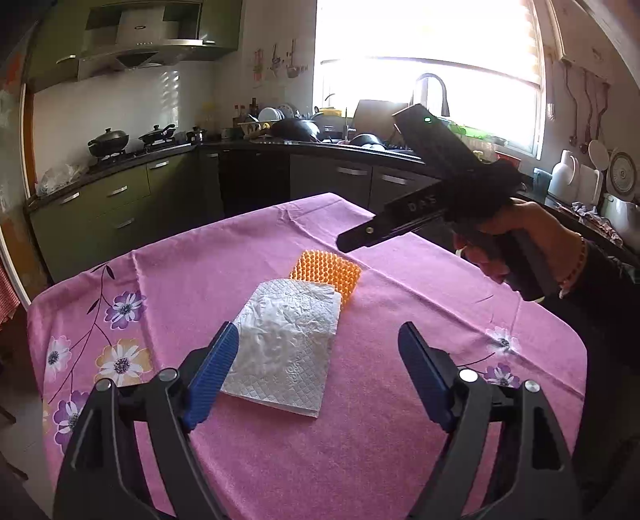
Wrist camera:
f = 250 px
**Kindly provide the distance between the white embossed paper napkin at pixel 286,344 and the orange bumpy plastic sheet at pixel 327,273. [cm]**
10.0 cm

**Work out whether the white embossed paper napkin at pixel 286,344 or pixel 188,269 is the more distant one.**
pixel 188,269

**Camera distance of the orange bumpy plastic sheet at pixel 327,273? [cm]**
26.5 cm

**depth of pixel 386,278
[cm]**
30.4 cm

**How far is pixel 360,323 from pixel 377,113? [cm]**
133.7 cm

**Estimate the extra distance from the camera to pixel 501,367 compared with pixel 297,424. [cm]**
3.0 cm

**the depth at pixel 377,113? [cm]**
117.8 cm

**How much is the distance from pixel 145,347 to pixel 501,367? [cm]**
35.1 cm

